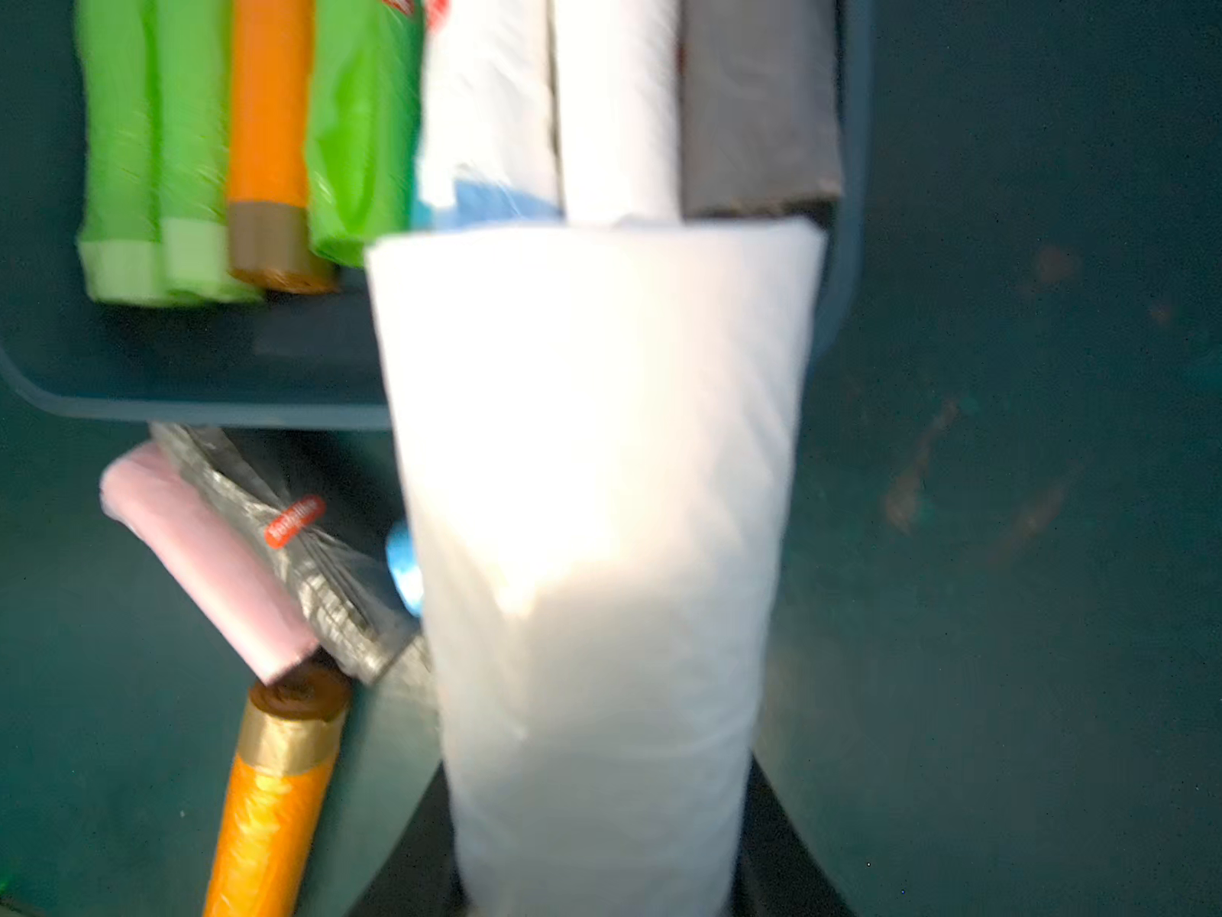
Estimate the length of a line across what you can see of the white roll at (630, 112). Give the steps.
Real size ≈ 3.6 cm
Opposite edges: (557, 112), (677, 112)
Size in pixels = 677 - 557 = 120 px
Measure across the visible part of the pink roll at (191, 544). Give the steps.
Real size ≈ 12.8 cm
Opposite edges: (114, 461), (299, 661)
Size in pixels = √((299 - 114)² + (661 - 461)²) = 272 px
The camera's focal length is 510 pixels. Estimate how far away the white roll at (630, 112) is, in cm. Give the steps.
Depth = focal length · real size / size in pixels = 510 · 3.6 / 120 = 15.3 cm
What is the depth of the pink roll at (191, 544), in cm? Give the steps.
Depth = focal length · real size / size in pixels = 510 · 12.8 / 272 = 24.0 cm
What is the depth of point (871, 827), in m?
0.228
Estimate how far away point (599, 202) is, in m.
0.158
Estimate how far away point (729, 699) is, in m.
0.061
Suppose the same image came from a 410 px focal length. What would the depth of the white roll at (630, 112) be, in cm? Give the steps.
Depth = focal length · real size / size in pixels = 410 · 3.6 / 120 = 12.3 cm
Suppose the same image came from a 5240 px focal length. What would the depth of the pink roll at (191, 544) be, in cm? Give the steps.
Depth = focal length · real size / size in pixels = 5240 · 12.8 / 272 = 246.6 cm
